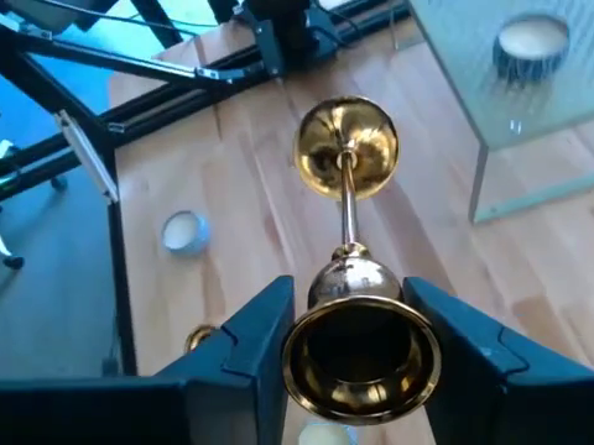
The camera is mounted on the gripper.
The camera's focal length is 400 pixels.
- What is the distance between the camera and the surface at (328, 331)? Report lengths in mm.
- 93 mm
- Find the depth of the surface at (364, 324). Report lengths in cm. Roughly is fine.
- 9 cm
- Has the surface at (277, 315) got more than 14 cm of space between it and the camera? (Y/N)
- N
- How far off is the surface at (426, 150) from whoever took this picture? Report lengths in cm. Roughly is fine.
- 54 cm
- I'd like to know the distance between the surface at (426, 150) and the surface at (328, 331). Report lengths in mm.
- 495 mm
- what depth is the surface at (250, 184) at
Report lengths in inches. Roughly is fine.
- 24 in
